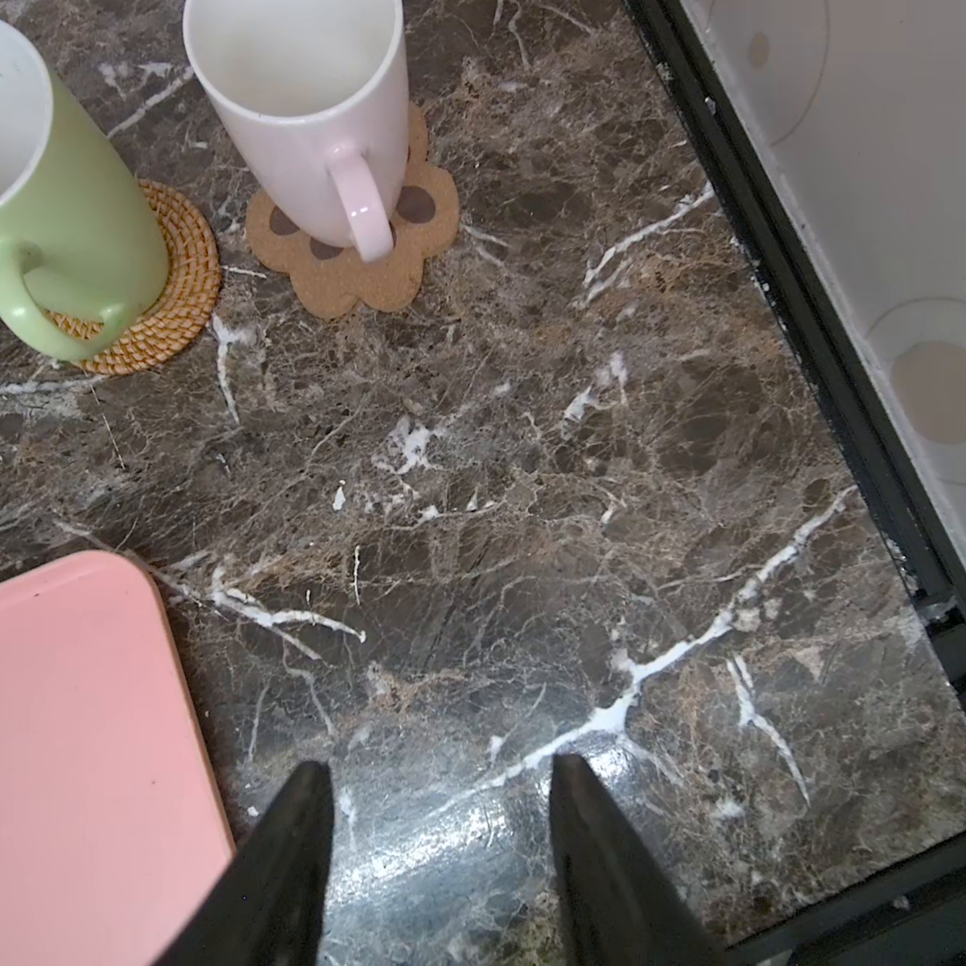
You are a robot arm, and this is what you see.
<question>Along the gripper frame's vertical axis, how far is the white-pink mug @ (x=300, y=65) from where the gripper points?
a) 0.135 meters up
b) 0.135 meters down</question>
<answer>a</answer>
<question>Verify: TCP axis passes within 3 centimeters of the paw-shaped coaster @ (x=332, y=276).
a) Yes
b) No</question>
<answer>b</answer>
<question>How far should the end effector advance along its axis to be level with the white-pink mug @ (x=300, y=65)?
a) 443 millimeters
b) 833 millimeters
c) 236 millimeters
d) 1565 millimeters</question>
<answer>c</answer>
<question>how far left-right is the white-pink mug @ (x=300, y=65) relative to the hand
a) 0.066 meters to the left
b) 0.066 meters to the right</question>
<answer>a</answer>
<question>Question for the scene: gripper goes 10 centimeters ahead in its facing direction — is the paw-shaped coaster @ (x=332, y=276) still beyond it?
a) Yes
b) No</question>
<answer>a</answer>
